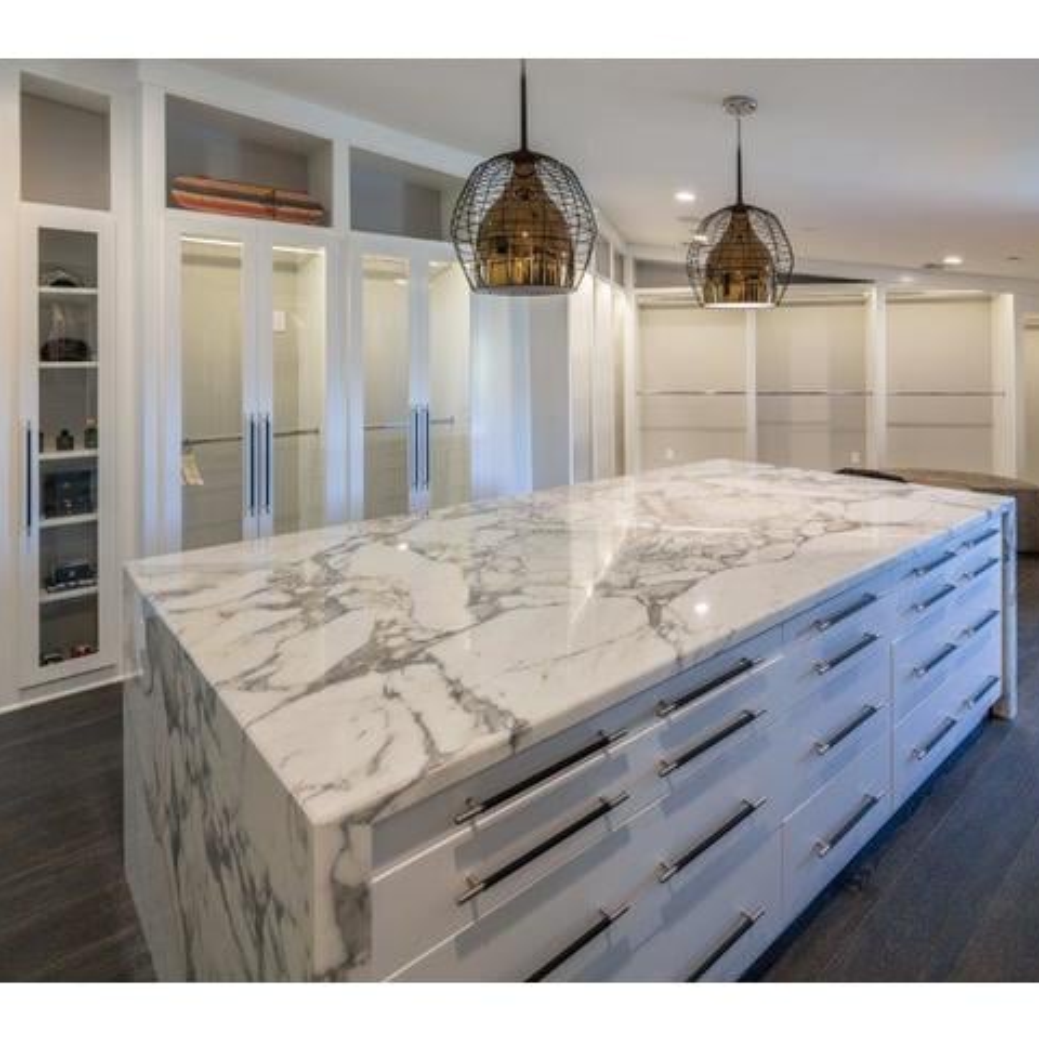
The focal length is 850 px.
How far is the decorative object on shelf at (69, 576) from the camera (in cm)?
354.5
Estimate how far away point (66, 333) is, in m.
3.432
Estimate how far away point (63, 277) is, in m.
3.398
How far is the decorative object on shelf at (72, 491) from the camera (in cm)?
351.0
